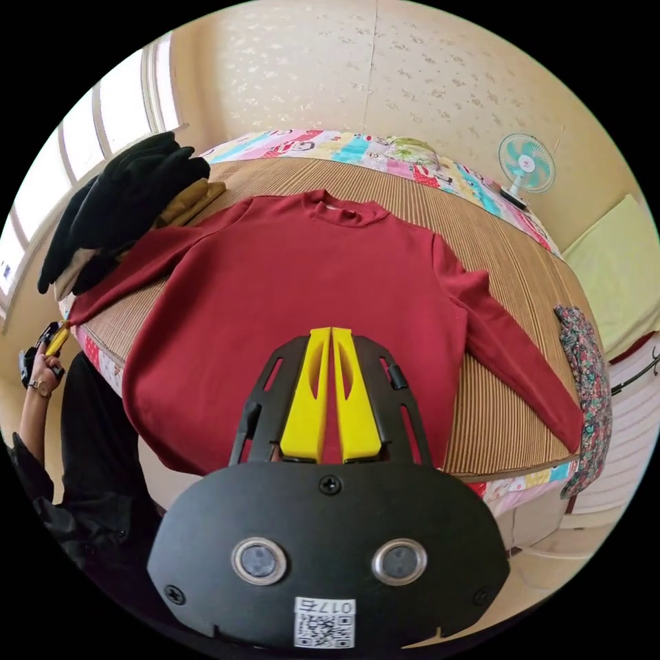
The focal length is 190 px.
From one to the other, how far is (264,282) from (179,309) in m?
0.13

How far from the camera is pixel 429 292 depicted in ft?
0.92

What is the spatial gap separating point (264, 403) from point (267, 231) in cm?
33.9

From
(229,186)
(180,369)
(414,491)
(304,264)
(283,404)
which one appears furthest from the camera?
(229,186)

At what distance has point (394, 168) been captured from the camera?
1.884 ft

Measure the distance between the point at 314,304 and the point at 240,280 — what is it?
0.389ft

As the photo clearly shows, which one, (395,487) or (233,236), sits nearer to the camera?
(395,487)

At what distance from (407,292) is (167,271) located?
1.433 feet

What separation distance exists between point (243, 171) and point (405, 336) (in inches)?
29.14

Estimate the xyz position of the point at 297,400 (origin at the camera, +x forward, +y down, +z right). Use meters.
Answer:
(0.076, 0.026, -0.014)

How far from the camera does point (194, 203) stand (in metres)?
0.35

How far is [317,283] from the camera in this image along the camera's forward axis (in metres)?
0.27

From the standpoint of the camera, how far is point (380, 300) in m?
0.27

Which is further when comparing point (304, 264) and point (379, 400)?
point (304, 264)

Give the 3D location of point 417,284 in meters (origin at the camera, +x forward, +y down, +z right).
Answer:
(0.289, -0.086, 0.138)

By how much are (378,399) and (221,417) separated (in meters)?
0.18

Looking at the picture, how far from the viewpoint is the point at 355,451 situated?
6.0 centimetres

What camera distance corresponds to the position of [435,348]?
230mm

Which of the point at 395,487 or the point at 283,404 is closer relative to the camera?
the point at 395,487

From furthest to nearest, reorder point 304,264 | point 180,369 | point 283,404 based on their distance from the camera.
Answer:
point 304,264
point 180,369
point 283,404

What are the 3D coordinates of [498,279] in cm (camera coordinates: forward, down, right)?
(33.5, -13.2, 37.9)

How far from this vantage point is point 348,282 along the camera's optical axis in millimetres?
281

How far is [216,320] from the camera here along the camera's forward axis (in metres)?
0.23
